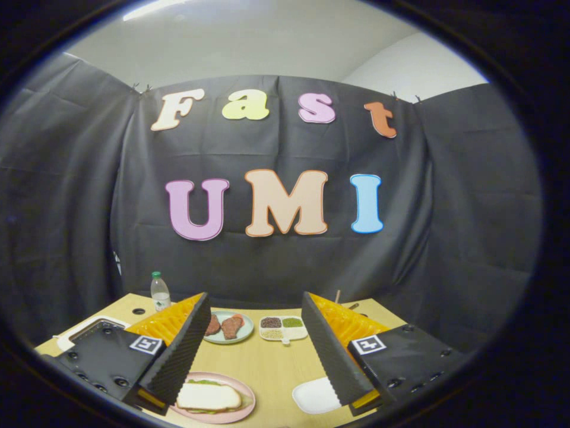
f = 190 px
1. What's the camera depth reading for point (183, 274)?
The camera is separated from point (183, 274) by 769 millimeters.
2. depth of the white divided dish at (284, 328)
The white divided dish at (284, 328) has a depth from the camera of 559 millimeters.
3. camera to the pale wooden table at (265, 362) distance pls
Looking through the camera, the pale wooden table at (265, 362) is about 378 millimeters away.
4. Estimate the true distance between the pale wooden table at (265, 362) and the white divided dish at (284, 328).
The distance from the pale wooden table at (265, 362) to the white divided dish at (284, 328) is 188 millimeters.
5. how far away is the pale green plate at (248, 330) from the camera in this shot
By my estimate, the pale green plate at (248, 330) is 531 millimeters from the camera.
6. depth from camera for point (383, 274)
From where the picture was taken, point (383, 274) is about 835 millimeters away.
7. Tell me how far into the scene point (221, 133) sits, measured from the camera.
From where the picture was taken, point (221, 133) is about 830 millimeters away.
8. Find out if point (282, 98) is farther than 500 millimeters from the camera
Yes.
